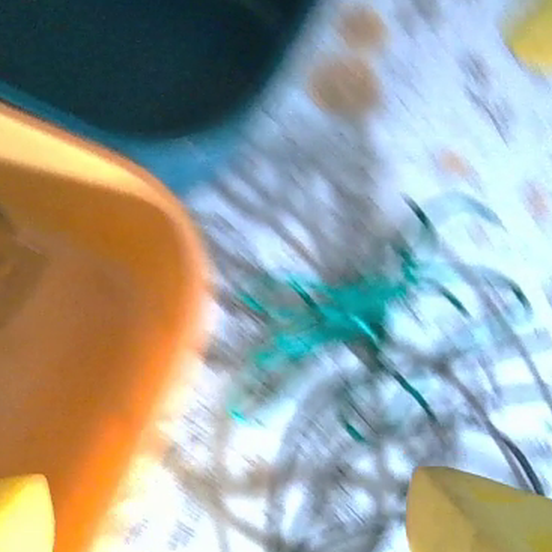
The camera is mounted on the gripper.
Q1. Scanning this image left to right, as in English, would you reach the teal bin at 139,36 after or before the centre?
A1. before

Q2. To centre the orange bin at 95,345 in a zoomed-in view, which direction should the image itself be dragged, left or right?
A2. right

